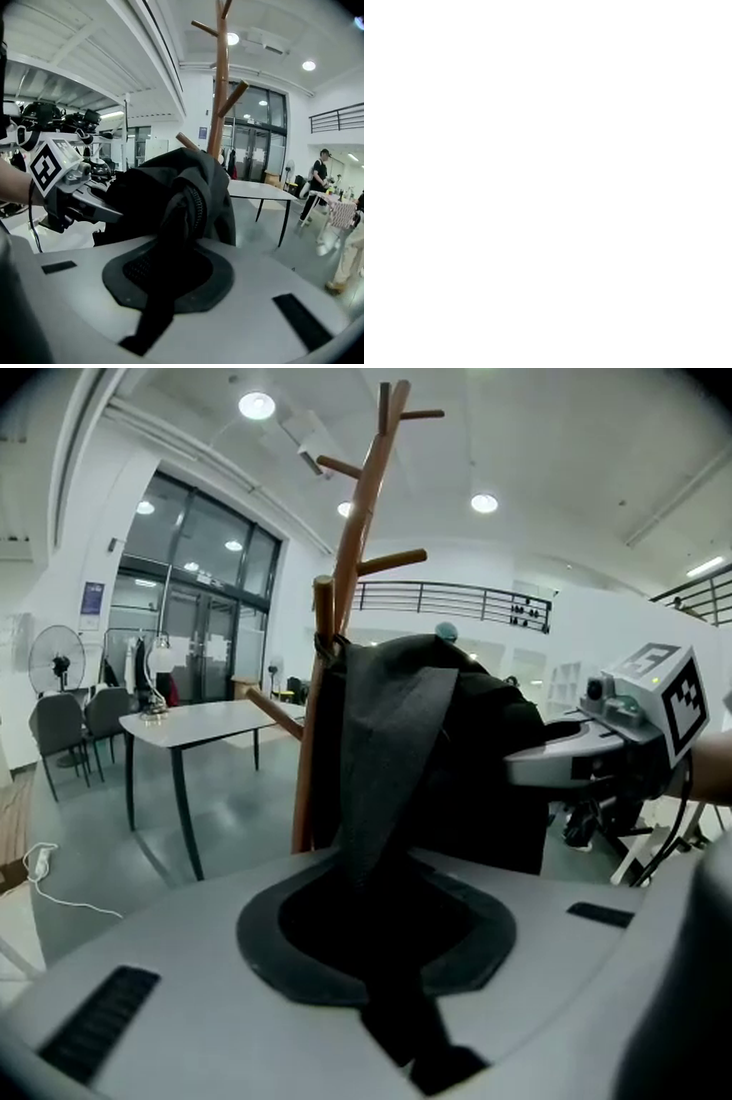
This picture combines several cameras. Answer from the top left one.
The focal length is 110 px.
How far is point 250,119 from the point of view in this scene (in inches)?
147.22

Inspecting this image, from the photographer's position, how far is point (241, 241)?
130.8 centimetres

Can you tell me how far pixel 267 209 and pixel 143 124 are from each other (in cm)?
539.7

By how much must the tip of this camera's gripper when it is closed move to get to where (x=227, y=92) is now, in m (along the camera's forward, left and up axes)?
(0.105, -0.133, 0.275)

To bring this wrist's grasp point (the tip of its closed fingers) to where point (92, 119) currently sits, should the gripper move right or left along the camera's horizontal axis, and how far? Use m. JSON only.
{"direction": "left", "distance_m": 0.656}

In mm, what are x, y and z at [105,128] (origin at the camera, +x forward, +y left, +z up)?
(3950, 3504, 2497)

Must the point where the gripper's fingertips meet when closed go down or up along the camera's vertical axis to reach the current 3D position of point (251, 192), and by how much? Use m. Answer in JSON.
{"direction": "down", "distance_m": 0.070}

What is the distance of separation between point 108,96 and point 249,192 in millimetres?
1732

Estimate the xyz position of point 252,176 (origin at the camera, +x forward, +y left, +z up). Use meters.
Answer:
(4.333, -3.145, 0.258)

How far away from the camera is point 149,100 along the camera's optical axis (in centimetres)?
265.9

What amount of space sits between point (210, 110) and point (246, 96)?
195.8 cm

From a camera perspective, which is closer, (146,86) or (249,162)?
(146,86)

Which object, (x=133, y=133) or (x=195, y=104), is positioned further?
(x=133, y=133)

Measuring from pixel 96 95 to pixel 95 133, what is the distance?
0.40 m

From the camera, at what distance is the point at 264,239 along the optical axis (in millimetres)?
1308

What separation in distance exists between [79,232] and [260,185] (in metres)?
2.24

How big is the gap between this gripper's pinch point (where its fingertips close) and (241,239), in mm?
1713

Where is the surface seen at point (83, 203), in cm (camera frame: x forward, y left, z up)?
(13.8, 16.5, -3.6)

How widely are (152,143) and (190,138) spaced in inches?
59.47

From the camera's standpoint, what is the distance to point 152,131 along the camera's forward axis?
14.081 feet

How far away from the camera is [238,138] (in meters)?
4.08

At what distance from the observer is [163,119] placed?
4.04 metres

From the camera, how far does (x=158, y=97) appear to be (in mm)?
2385

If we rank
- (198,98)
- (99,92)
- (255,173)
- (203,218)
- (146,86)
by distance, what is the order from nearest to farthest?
(203,218) → (99,92) → (146,86) → (198,98) → (255,173)

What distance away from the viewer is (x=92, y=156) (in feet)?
3.86

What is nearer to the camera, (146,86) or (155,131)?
(146,86)

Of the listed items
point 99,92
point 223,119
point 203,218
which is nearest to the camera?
point 203,218
